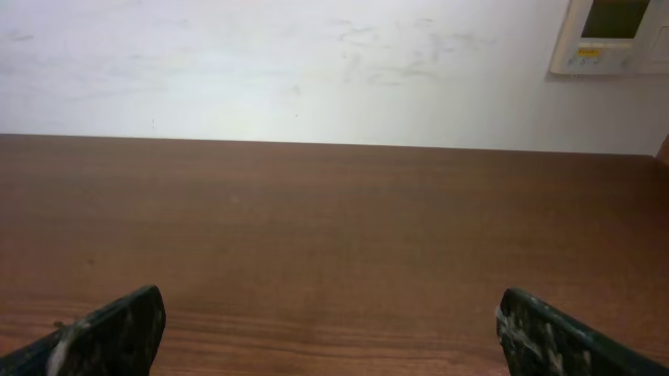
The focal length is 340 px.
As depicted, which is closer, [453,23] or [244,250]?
[244,250]

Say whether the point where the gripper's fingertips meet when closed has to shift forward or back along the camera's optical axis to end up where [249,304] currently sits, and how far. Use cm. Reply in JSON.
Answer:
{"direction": "forward", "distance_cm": 21.1}

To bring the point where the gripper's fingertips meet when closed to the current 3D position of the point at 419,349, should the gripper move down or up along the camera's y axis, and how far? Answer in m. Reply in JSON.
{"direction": "down", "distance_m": 0.096}

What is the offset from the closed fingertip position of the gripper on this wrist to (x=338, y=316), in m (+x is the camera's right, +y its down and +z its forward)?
(0.006, 0.079, 0.201)

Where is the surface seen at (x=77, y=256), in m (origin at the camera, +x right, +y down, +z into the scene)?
(-0.267, 0.074, 0.354)

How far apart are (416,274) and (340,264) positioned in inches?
3.06

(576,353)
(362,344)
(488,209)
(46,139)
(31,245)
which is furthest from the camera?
(46,139)

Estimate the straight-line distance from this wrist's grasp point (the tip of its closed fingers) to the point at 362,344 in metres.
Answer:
0.203

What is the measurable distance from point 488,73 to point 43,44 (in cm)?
73.6

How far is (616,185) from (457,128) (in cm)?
25.0

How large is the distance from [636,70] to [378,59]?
0.409 meters

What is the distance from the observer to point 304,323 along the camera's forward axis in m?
0.290

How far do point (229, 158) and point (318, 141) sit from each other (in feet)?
0.530

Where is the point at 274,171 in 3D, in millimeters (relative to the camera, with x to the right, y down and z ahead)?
(-89, -23, 529)

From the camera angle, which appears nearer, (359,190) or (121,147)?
(359,190)

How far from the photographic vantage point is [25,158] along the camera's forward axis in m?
0.552

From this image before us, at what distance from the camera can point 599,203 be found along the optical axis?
469 mm

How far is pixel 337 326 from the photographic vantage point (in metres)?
0.288

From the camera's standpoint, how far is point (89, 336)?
6.7 centimetres

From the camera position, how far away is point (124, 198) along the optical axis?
452 mm

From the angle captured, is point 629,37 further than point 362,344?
Yes

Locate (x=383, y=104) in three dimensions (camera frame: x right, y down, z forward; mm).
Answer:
(89, -141, 587)

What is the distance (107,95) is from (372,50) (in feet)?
1.540

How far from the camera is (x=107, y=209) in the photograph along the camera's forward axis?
1.418 ft

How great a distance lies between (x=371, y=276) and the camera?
34.0cm

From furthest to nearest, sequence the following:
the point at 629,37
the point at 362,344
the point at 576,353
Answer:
the point at 629,37
the point at 362,344
the point at 576,353

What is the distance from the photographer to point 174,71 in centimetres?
57.1
